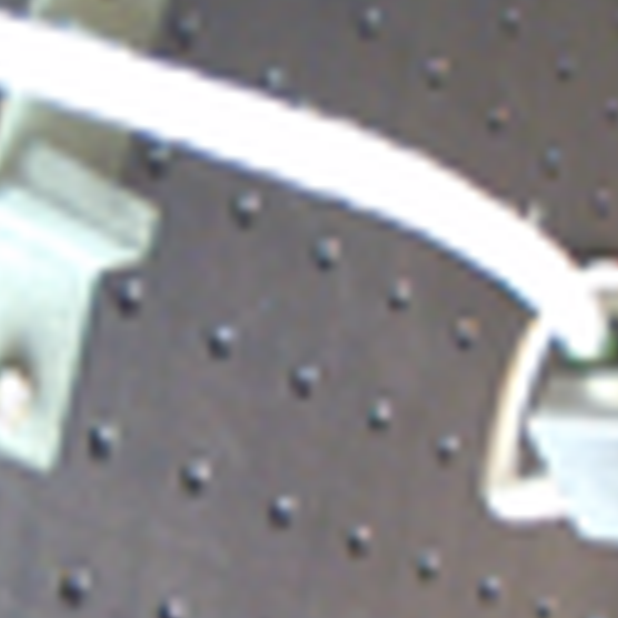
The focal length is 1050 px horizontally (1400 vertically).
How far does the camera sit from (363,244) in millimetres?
281

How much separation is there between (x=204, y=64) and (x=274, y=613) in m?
0.104

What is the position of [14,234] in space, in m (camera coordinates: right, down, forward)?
(-0.064, -0.013, 0.221)

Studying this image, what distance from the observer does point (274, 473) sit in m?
0.261

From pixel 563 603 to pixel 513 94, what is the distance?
0.122 meters

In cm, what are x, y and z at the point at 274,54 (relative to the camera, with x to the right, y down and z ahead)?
(-0.9, -4.9, 26.7)

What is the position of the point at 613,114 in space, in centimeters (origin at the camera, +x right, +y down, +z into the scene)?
(10.6, -5.2, 35.3)

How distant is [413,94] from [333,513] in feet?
0.301

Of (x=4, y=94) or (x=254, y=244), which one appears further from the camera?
(x=254, y=244)

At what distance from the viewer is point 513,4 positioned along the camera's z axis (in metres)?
0.321

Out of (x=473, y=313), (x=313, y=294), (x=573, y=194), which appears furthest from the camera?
(x=573, y=194)

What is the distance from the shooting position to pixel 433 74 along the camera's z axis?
0.305m

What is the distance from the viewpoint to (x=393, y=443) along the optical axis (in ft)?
0.933

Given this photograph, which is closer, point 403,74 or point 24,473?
point 24,473

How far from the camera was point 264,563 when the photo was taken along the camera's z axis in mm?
258

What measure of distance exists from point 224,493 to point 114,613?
0.117 ft

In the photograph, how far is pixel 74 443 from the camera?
230 mm

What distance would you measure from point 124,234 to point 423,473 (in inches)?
4.60

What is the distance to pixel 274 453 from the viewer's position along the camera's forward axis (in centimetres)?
26.2

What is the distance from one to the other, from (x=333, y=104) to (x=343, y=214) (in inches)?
0.87

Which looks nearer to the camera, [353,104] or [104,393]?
[104,393]

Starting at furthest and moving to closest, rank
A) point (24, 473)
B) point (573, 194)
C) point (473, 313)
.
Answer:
point (573, 194)
point (473, 313)
point (24, 473)

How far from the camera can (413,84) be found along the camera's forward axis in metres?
0.295
